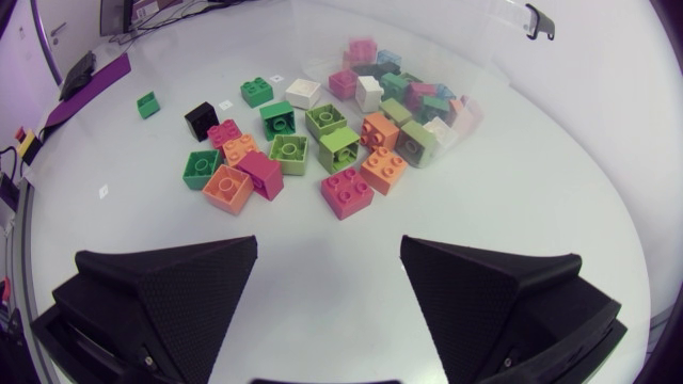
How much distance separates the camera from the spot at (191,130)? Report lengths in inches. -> 9.4 inches.
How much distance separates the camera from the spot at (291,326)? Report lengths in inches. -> 5.8 inches.
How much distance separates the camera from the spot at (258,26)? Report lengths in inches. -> 18.6 inches.
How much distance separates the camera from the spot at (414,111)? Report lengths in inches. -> 7.6 inches.
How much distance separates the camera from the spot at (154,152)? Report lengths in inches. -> 9.2 inches.
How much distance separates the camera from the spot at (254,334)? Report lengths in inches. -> 5.5 inches.
